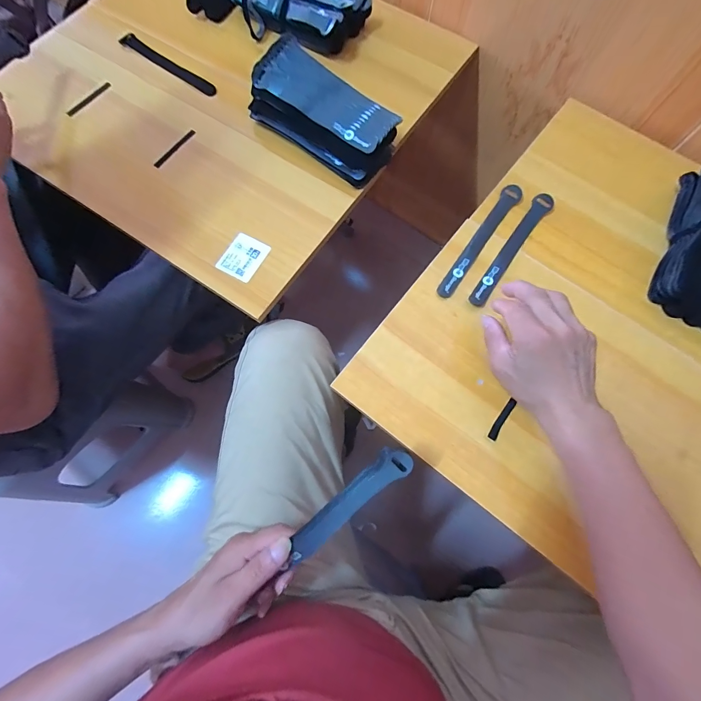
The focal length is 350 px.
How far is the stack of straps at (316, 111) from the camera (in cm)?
47.9
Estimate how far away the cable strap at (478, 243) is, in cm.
45.9
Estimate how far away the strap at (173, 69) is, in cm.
55.2
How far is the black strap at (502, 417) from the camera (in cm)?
38.5
